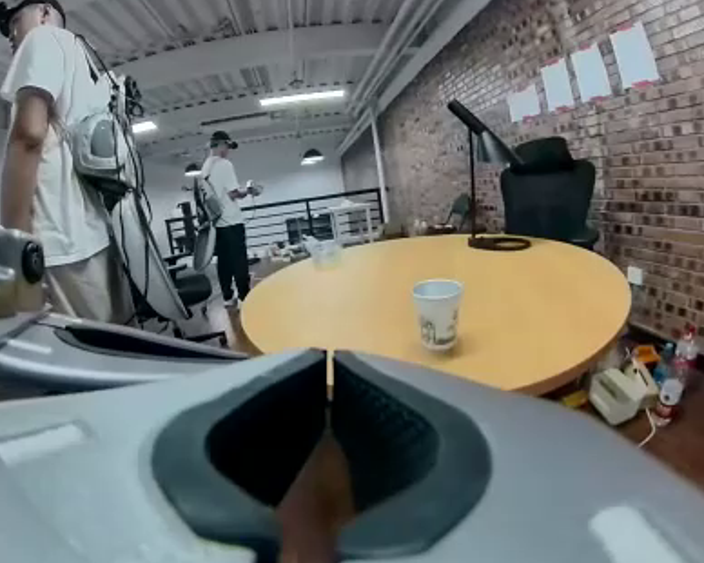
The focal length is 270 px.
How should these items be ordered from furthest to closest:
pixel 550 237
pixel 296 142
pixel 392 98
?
pixel 296 142 → pixel 392 98 → pixel 550 237

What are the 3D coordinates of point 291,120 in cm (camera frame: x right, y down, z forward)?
(-107.3, -282.5, 420.5)

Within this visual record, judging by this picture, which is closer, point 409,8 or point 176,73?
point 409,8

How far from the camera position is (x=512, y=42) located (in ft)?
4.518

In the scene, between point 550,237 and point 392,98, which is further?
point 392,98

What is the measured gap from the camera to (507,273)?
657 millimetres

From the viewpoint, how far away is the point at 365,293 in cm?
67.7

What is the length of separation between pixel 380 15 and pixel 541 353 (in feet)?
11.855

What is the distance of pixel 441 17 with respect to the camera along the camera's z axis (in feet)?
6.311

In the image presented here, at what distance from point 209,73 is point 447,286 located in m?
3.419

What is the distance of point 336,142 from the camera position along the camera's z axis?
464.7cm

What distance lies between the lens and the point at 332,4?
75.11 inches

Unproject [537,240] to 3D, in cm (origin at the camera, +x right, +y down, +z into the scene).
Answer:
(66.4, -11.6, 88.1)

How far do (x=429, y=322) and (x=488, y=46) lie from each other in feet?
8.190

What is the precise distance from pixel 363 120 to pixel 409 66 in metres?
1.658

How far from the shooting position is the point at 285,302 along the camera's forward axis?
2.222ft

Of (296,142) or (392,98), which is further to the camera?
(296,142)

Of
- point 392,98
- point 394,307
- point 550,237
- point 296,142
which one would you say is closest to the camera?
point 394,307

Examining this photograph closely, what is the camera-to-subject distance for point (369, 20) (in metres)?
2.282

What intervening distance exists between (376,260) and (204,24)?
3.106 meters

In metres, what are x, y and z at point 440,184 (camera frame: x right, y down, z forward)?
(1.110, -1.159, 3.165)

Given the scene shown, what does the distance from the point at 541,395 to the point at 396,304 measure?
13.12 inches

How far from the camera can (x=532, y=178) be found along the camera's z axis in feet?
4.120
